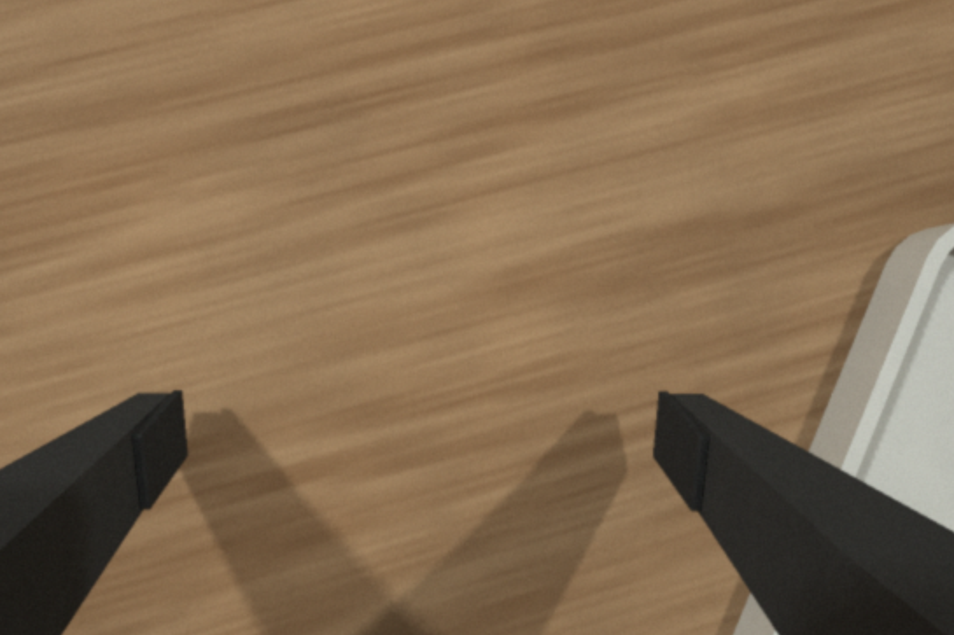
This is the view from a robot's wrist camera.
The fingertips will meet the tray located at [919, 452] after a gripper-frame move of 12.1 cm to the right, 1.4 cm down and 1.6 cm forward.
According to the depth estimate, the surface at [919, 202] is 17.5 cm from the camera.
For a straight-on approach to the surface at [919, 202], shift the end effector 12.6 cm to the right and 4.4 cm up.
